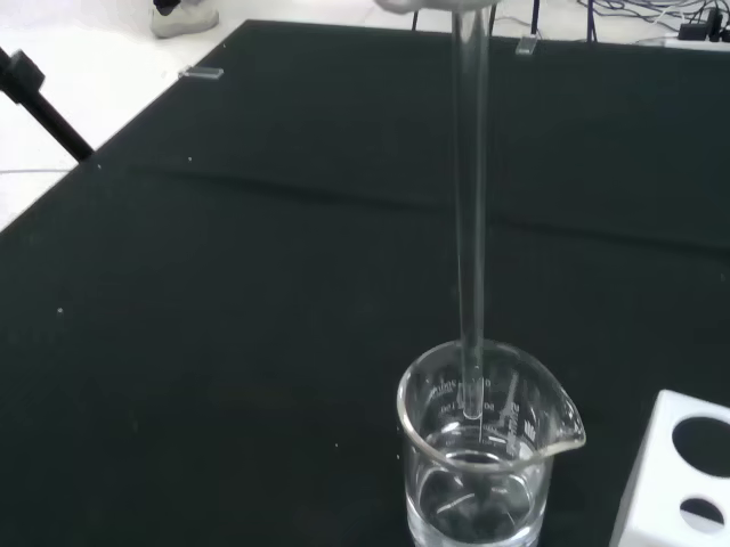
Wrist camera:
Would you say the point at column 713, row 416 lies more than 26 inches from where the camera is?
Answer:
No.
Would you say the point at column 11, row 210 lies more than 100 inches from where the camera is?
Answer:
No.
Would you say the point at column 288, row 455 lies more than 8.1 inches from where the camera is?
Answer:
Yes.
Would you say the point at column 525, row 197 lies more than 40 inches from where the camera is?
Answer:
No.
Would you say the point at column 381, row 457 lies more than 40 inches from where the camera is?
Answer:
No.
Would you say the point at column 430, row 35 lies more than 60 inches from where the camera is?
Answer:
No.
